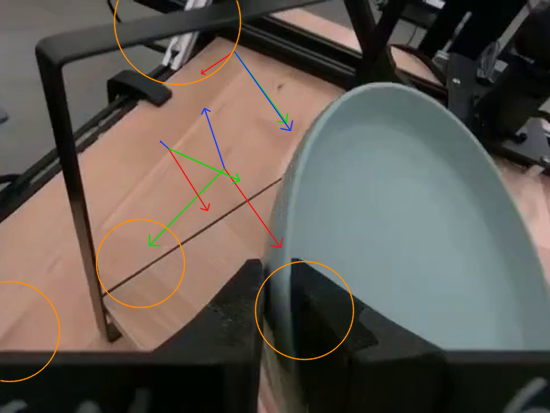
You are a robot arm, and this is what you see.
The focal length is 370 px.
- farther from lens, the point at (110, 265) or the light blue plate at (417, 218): the point at (110, 265)
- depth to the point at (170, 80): 385 mm
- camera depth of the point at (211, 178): 313 mm
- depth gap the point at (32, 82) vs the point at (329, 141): 1362 mm
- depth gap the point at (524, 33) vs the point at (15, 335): 199 mm
